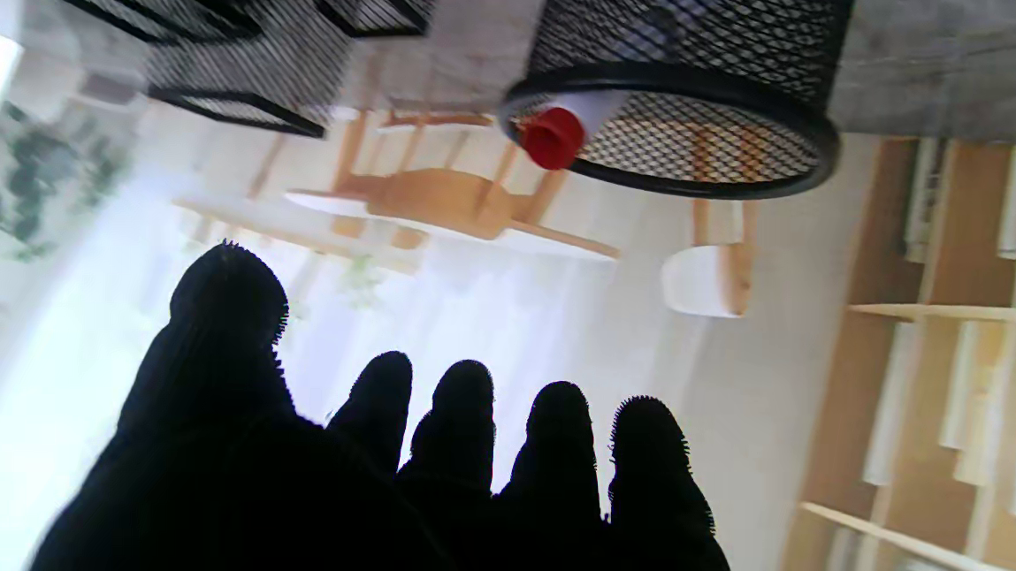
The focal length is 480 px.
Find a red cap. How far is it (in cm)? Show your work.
Location: (551, 134)
Opposite edges: (533, 160), (576, 117)
Apparent span = sqrt((576 - 533)^2 + (160 - 117)^2) = 61 px
Physical span: about 1.4 cm
Depth = focal length * physical span / apparent span = 480 * 1.4 / 61 = 11.0 cm
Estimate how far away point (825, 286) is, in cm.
27.9
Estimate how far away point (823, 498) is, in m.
0.247
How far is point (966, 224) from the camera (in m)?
0.257
